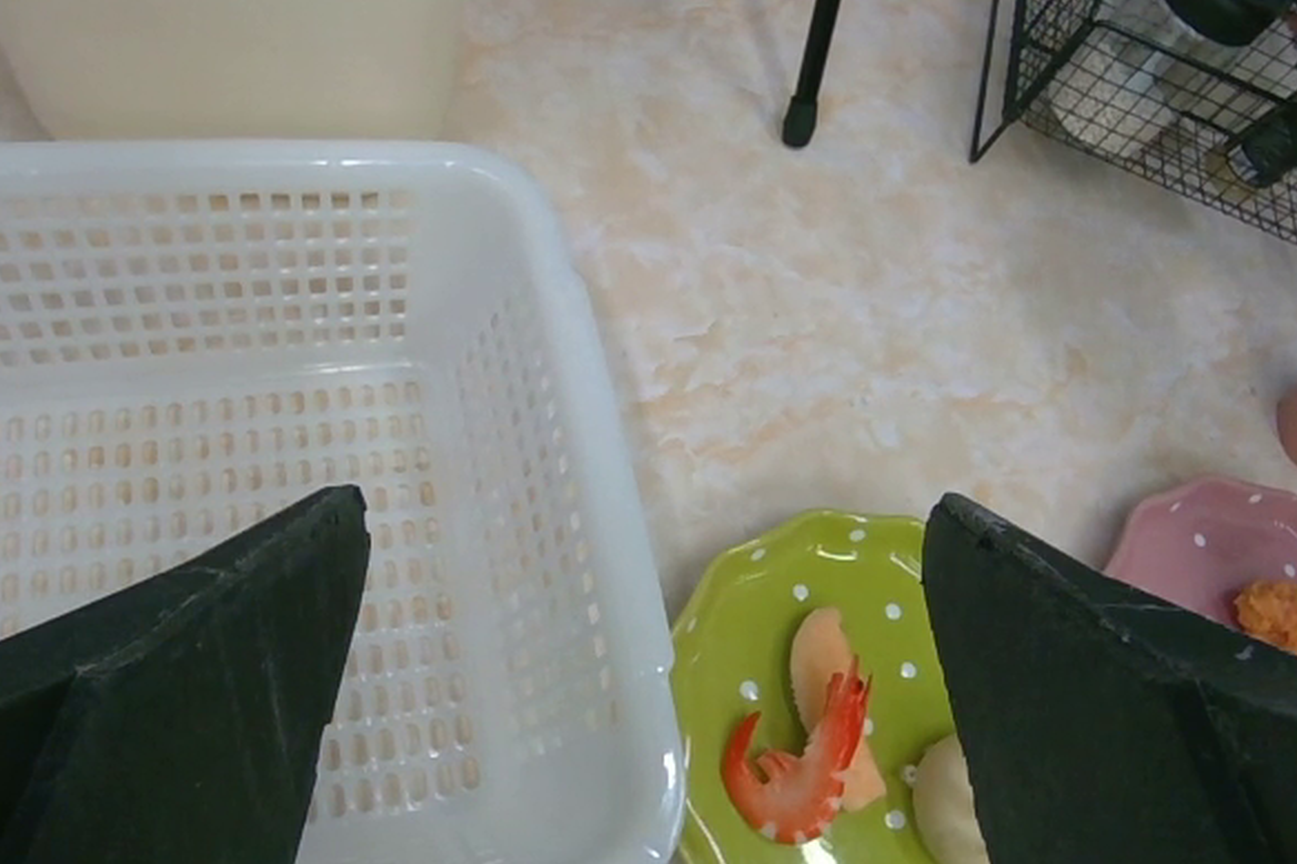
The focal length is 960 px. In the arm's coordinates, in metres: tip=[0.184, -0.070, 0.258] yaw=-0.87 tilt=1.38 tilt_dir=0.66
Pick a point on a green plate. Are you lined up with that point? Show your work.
Green plate: pixel (722, 627)
Where the gripper would land if lowered straight down: (483, 755)
Gap right in the picture ≈ 0.095 m
Gap up in the picture ≈ 0.053 m
Picture right, in the arm's axes = (cos(yaw), sin(yaw)) = (cos(-0.87), sin(-0.87)) = (0.645, -0.764)
Picture up, in the arm's axes = (-sin(yaw), cos(yaw)) = (0.764, 0.645)
Move = gap right · picture right + gap up · picture up = 0.095 · (0.645, -0.764) + 0.053 · (0.764, 0.645) = (0.102, -0.038) m
Goal = tip + move = (0.184, -0.070) + (0.102, -0.038) = (0.286, -0.108) m
Length of the move = √(0.102² + (-0.038)²) = 0.109 m
Lined up (within 0.02 m)? 0.109 ≥ 0.02, so no
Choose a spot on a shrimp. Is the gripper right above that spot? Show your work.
Shrimp: pixel (805, 798)
Where the gripper would land if lowered straight down: (483, 755)
Gap right in the picture ≈ 0.120 m
Gap up in the picture ≈ -0.013 m
Picture right, in the arm's axes = (cos(yaw), sin(yaw)) = (cos(-0.87), sin(-0.87)) = (0.645, -0.764)
Picture up, in the arm's axes = (-sin(yaw), cos(yaw)) = (0.764, 0.645)
Move = gap right · picture right + gap up · picture up = 0.120 · (0.645, -0.764) + (-0.013) · (0.764, 0.645) = (0.067, -0.100) m
Goal = tip + move = (0.184, -0.070) + (0.067, -0.100) = (0.251, -0.170) m
Length of the move = √(0.067² + (-0.100)²) = 0.120 m
Lined up (within 0.02 m)? 0.120 ≥ 0.02, so no
